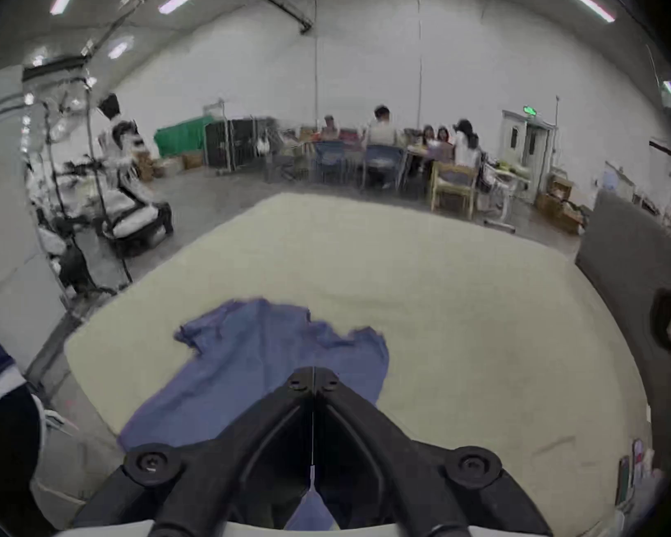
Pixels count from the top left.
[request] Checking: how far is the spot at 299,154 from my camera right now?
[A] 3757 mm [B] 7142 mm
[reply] A
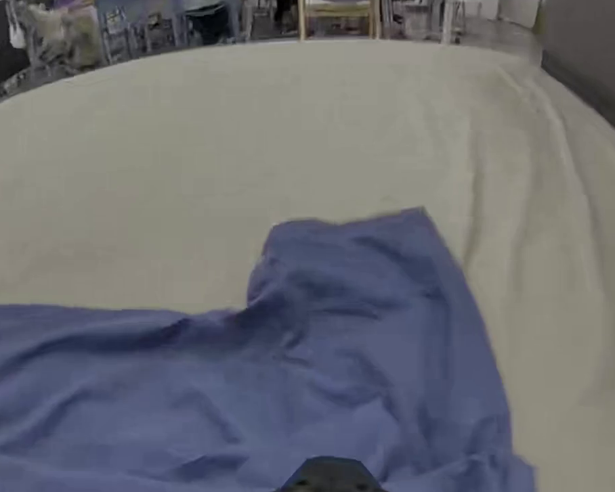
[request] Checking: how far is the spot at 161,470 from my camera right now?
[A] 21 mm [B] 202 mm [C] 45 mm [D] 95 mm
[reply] B
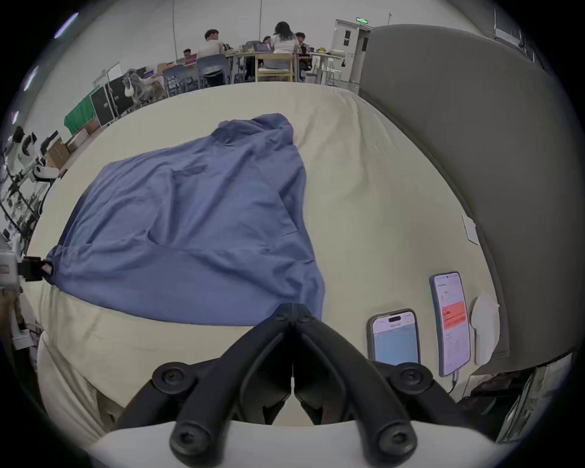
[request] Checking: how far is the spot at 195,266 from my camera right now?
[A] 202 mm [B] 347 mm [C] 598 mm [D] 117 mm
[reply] A
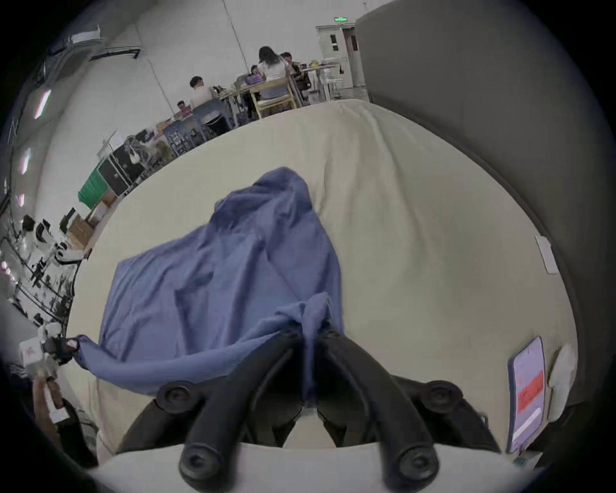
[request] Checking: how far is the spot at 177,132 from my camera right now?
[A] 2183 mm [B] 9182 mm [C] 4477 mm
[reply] A
